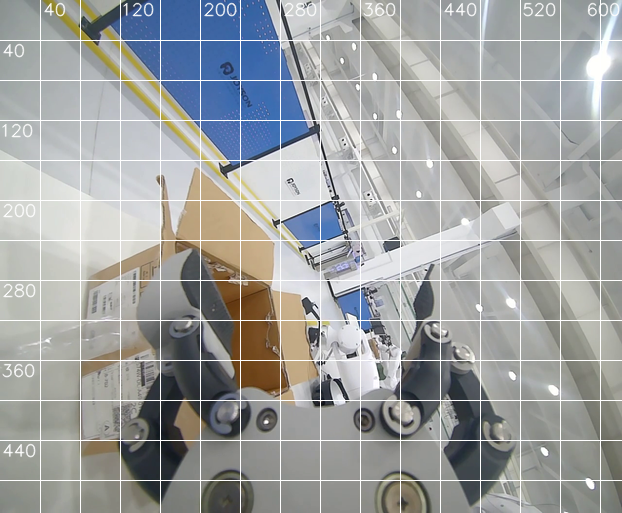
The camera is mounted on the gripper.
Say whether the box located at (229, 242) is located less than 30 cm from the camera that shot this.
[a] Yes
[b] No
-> b
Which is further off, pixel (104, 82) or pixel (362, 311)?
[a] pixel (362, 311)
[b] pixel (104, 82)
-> a
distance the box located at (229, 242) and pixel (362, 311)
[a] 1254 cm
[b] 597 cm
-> b
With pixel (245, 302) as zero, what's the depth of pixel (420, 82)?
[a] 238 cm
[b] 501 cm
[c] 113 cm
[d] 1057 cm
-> b
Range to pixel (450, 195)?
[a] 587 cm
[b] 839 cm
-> a
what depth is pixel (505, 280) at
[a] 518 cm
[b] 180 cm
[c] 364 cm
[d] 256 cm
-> a
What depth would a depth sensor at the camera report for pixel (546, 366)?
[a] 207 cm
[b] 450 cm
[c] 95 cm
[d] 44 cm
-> b
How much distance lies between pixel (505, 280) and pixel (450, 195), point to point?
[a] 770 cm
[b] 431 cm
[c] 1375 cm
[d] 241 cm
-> d
